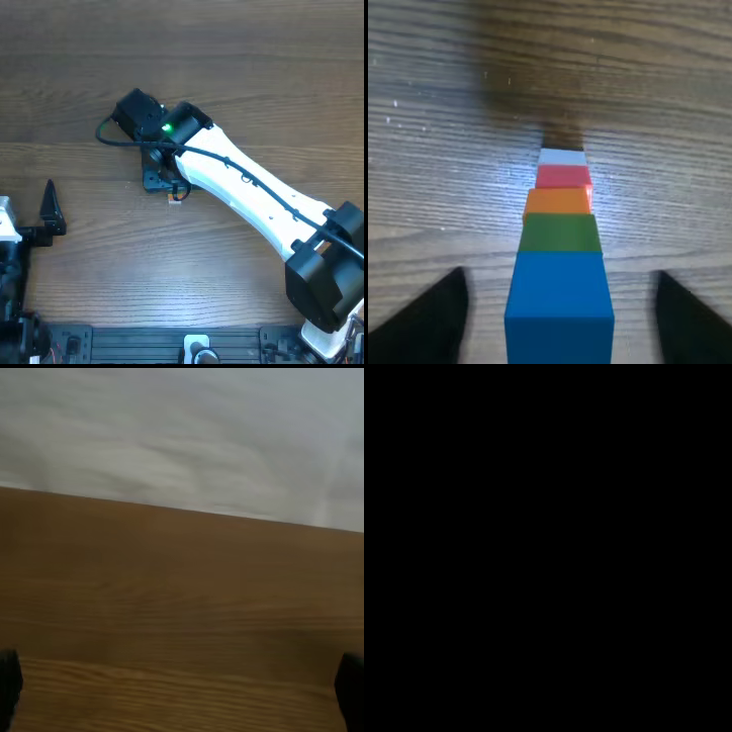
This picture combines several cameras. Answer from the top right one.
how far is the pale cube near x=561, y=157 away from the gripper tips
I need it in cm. Something like 9.4 centimetres.
